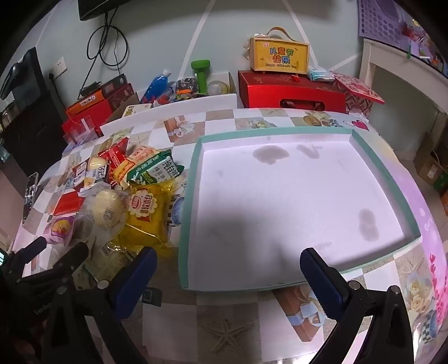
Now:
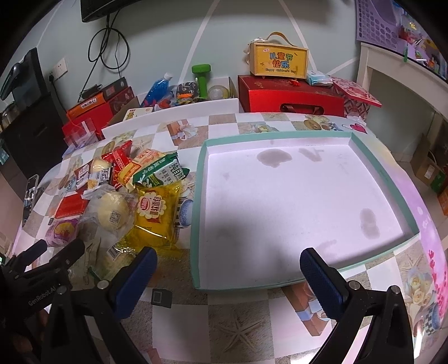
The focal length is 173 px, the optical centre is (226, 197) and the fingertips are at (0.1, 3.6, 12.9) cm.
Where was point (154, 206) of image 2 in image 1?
[145, 204]
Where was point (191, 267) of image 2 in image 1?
[180, 267]
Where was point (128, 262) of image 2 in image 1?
[119, 260]
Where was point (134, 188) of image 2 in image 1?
[128, 186]
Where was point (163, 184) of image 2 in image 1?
[157, 181]
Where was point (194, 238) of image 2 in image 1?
[183, 237]
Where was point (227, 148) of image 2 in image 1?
[223, 145]
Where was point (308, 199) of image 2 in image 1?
[304, 198]
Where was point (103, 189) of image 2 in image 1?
[98, 187]
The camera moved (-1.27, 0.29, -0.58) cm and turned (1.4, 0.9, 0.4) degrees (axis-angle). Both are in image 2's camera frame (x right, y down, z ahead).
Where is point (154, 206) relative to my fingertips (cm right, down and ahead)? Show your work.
Same point in image 1: (145, 204)
Lens distortion: too large to triangulate
Estimated depth ≈ 18.1 cm
Right of the camera ≈ -8.1 cm
Down from the camera ≈ 1.0 cm
Offset = (right, down, depth) − fingertips = (-8.1, 1.0, 18.1) − (0.1, 3.6, 12.9) = (-8.2, -2.6, 5.2) cm
Would the fingertips close on that exact spot? no
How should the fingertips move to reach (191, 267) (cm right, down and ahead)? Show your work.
Same point in image 1: (180, 267)
Lens distortion: too large to triangulate
Estimated depth ≈ 14.9 cm
Right of the camera ≈ -3.3 cm
Down from the camera ≈ 6.5 cm
Offset = (right, down, depth) − fingertips = (-3.3, 6.5, 14.9) − (0.1, 3.6, 12.9) = (-3.4, 2.9, 2.0) cm
Would the fingertips close on that exact spot? no
